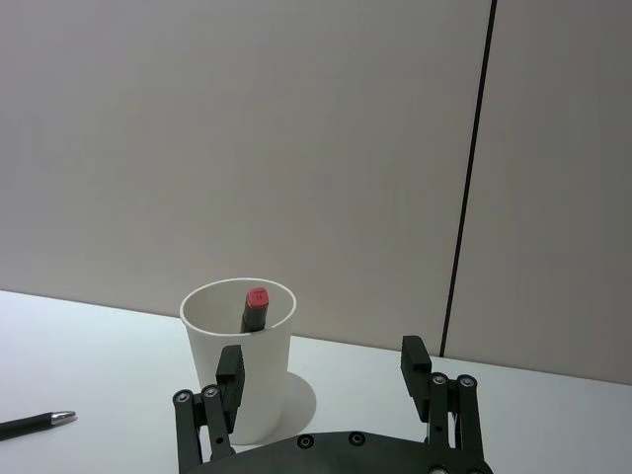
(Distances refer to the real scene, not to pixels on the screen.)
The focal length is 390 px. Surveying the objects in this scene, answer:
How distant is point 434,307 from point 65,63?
0.465 meters

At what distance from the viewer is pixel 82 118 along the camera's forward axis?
0.426 metres

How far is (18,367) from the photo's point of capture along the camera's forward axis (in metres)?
0.403

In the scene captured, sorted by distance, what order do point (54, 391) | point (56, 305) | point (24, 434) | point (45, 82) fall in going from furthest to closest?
point (56, 305) > point (45, 82) > point (54, 391) > point (24, 434)

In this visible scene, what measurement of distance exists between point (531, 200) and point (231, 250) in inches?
12.09

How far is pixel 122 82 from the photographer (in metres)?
0.401

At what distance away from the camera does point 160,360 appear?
414mm

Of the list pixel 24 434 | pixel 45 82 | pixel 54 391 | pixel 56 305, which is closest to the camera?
pixel 24 434

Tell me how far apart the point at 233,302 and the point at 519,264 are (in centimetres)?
26.8

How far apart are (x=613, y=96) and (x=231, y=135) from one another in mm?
333

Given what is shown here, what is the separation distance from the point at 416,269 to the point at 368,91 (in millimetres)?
178

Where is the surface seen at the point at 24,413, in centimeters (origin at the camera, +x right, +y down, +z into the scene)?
(-26.4, 16.0, 35.1)

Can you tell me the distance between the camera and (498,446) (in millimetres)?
319

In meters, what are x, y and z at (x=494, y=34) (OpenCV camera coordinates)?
(0.145, -0.164, 0.311)

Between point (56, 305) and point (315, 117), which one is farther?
point (56, 305)

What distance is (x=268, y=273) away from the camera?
0.439 m

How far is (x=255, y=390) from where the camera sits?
28.7 centimetres

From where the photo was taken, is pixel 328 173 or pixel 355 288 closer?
pixel 328 173

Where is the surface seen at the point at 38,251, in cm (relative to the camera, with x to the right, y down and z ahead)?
(-36.3, 1.8, 50.6)

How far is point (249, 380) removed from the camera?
28.0cm

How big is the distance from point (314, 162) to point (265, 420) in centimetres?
23.6

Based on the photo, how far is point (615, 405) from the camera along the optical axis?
1.168 feet

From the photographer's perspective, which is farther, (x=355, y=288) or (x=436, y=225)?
(x=355, y=288)
